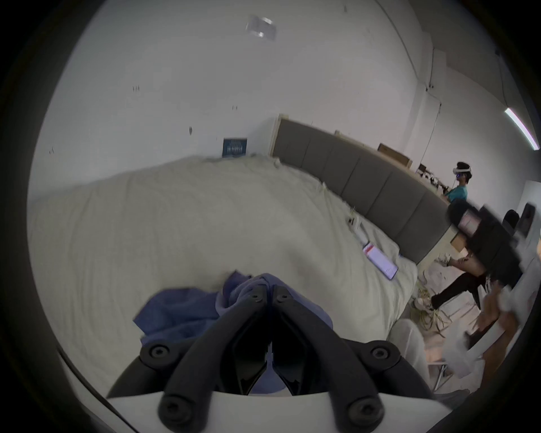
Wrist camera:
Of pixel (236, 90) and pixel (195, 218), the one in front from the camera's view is pixel (195, 218).
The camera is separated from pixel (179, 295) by 11 inches.
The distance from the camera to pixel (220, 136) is 36 inches.
